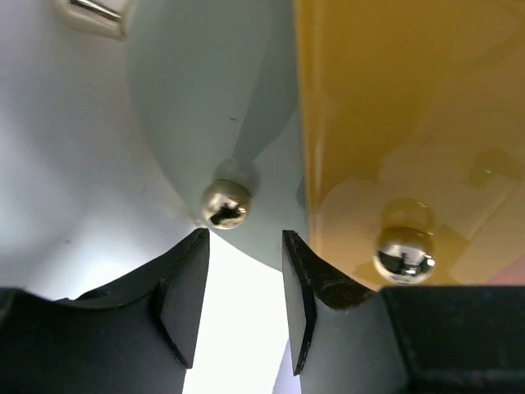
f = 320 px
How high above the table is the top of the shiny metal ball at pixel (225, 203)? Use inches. 3 inches
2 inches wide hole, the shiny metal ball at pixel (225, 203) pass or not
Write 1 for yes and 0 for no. 1
